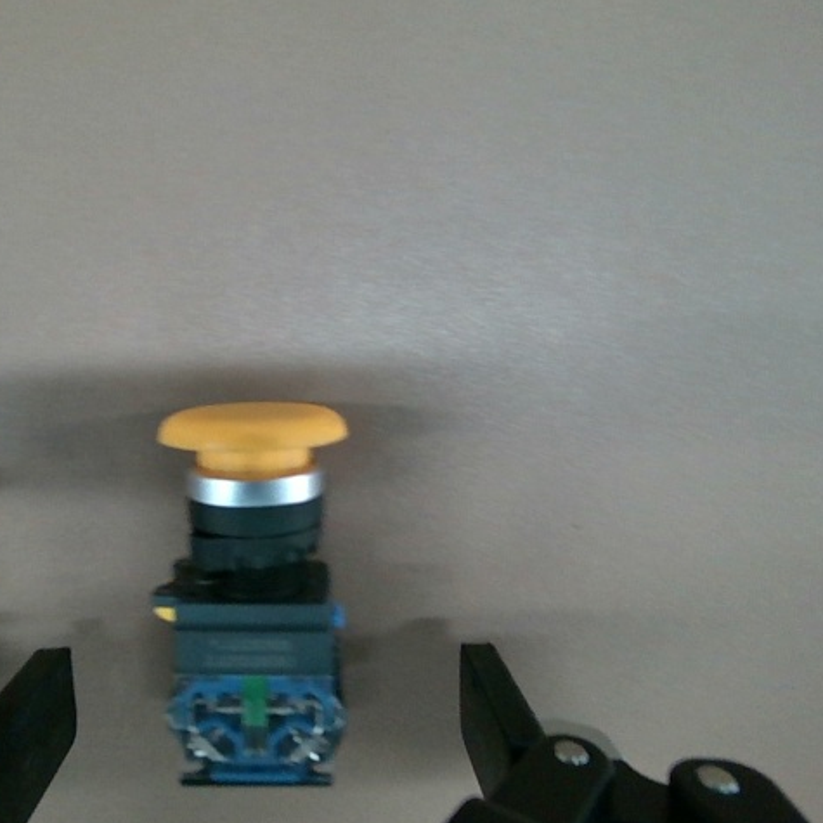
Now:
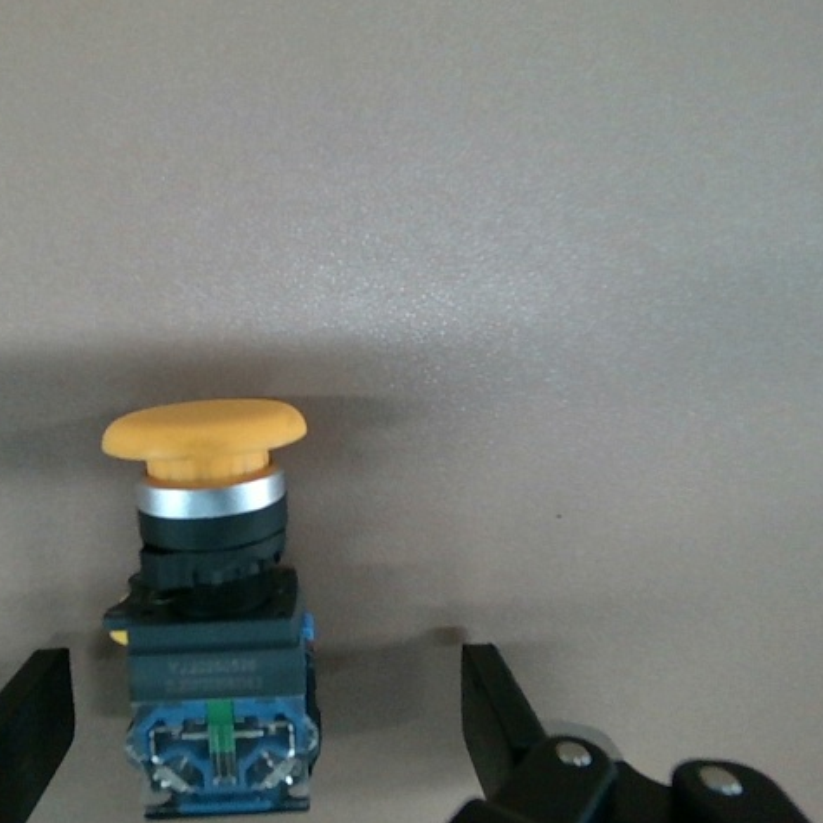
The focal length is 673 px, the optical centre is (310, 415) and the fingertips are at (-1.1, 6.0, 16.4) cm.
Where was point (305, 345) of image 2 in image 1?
[345, 356]
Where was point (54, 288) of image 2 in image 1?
[119, 294]
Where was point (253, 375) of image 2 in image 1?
[296, 382]
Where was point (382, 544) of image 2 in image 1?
[408, 545]
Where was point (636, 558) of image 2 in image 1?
[648, 570]
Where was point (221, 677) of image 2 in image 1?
[257, 655]
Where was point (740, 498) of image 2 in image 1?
[752, 518]
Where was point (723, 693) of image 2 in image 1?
[726, 703]
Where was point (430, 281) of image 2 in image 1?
[464, 302]
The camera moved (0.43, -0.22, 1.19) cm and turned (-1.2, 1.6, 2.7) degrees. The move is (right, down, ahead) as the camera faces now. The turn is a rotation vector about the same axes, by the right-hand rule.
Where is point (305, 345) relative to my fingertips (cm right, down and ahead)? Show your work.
In image 1: (345, 356)
Lens distortion: small
With the camera's turn undone = (345, 356) rotated by (1.2, -1.6, -2.7) degrees = (323, 341)
Shift in x = 323 − 305 = 18 px
Pixels from centre = 323 − 310 = 13 px
Depth = (focal length × move right − pixels from centre × move ahead) / shift = (673 × 0.43 − 13 × 1.19) / 18 = (289.39 − 15.47) / 18 = 273.92 / 18 = 15.2 cm
Right of the camera = (x − centre x) × depth / focal length = (305 − 310) × 15.2 / 673 = -0.1 cm
Down from the camera = (y − centre y) × depth / focal length = (345 − 415) × 15.2 / 673 = -1.6 cm
From the fingertips = (right, down, depth) − fingertips = (-0.1, -1.6, 15.2) − (-1.1, 6.0, 16.4) = (1.0, -7.6, -1.2) cm
If I closed now, would that point be between the fingertips? no
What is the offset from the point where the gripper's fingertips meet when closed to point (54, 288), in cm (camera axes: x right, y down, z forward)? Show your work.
In image 1: (119, 294)
Lens distortion: small
With the camera's turn undone = (119, 294) rotated by (1.2, -1.6, -2.7) degrees = (92, 288)
Shift in x = 92 − 54 = 38 px
Pixels from centre = 92 − 310 = -218 px
Depth = (focal length × move right − pixels from centre × move ahead) / shift = (673 × 0.43 − (-218) × 1.19) / 38 = (289.39 − (-259.42)) / 38 = 548.81 / 38 = 14.4 cm
Right of the camera = (x − centre x) × depth / focal length = (54 − 310) × 14.4 / 673 = -5.5 cm
Down from the camera = (y − centre y) × depth / focal length = (288 − 415) × 14.4 / 673 = -2.7 cm
From the fingertips = (right, down, depth) − fingertips = (-5.5, -2.7, 14.4) − (-1.1, 6.0, 16.4) = (-4.4, -8.7, -2.0) cm
If I closed now, would that point be between the fingertips? no
